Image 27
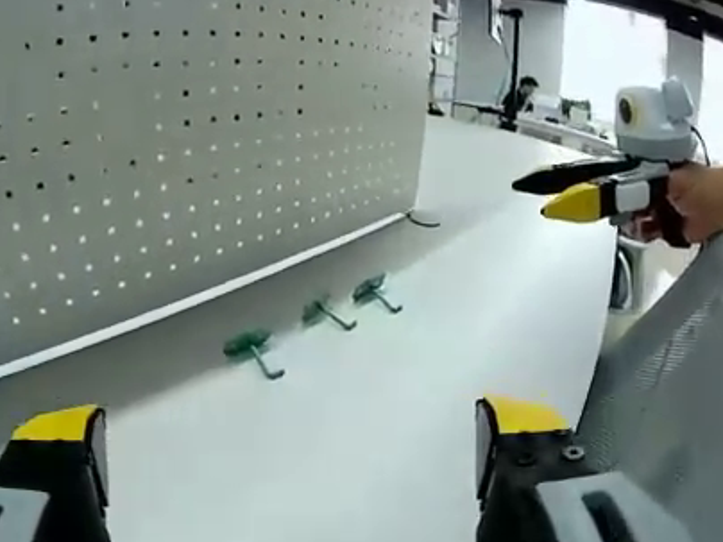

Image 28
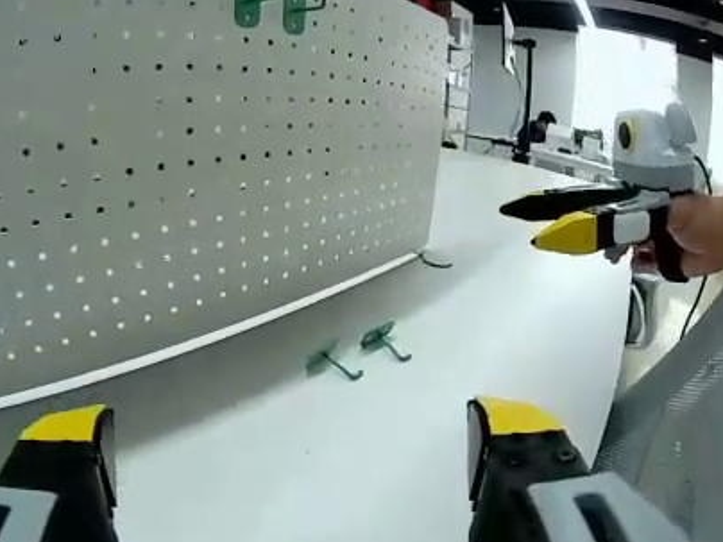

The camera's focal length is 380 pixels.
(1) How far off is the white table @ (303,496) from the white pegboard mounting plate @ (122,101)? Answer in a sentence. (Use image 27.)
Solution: I get 304 mm.
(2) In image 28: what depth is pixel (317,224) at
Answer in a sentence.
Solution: The depth is 407 mm.
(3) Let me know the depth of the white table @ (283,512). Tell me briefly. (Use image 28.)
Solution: Looks like 207 mm.
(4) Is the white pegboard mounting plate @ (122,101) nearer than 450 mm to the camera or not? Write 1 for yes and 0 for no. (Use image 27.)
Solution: 1
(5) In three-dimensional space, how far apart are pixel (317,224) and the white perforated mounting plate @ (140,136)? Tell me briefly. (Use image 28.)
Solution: Just about 215 mm.
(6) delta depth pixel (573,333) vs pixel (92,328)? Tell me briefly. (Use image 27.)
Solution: 108 mm, approximately.
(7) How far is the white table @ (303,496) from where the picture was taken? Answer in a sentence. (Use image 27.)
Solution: I'd estimate 206 mm.
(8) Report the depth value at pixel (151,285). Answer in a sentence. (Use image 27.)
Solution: It's roughly 306 mm from the lens.
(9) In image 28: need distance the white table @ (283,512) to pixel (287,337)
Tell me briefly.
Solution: Straight line: 200 mm.
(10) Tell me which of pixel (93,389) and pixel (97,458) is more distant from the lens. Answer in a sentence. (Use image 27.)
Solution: Pixel (93,389) is further.
